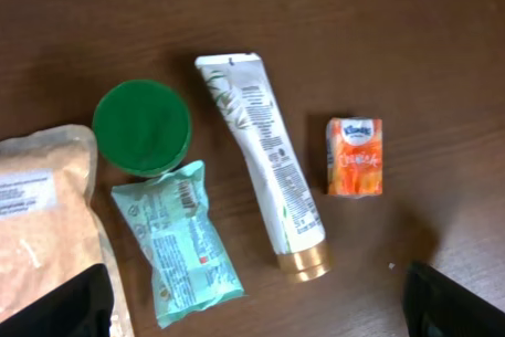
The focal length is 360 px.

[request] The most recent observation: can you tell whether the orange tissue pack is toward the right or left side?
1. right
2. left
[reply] 1.
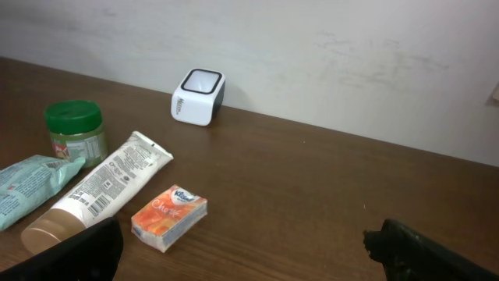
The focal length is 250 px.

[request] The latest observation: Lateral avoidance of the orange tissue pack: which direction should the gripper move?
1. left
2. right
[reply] 2.
